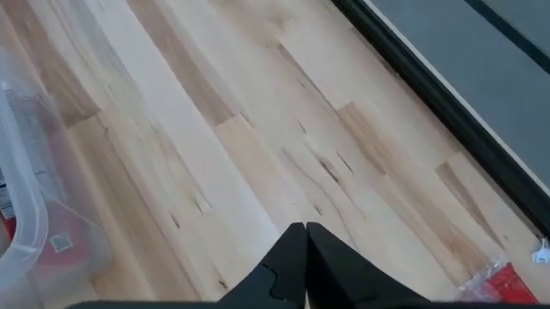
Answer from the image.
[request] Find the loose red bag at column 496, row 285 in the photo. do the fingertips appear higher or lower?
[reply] The fingertips are higher in the photo.
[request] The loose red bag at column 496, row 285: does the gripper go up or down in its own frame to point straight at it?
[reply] It's down in the gripper's frame.
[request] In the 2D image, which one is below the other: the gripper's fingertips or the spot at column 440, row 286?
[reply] In the 2D image, the spot at column 440, row 286 is below the gripper's fingertips.
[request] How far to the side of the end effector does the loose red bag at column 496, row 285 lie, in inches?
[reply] 7.9 inches right or so.
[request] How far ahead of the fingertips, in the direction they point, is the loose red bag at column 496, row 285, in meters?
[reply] Close to 0.154 meters.
